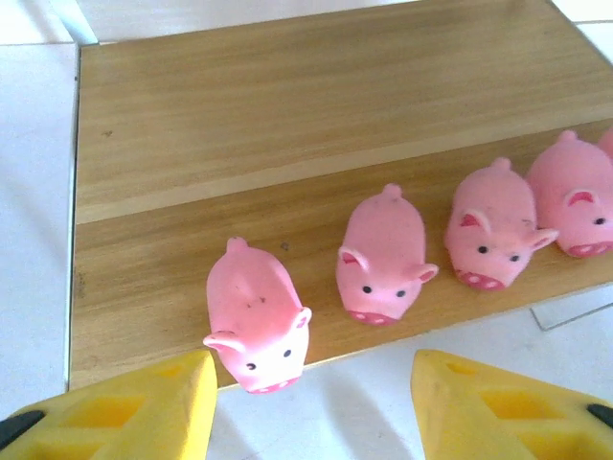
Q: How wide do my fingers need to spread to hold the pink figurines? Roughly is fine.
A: Around 4 centimetres
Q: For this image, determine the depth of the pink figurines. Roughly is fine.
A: Around 12 centimetres
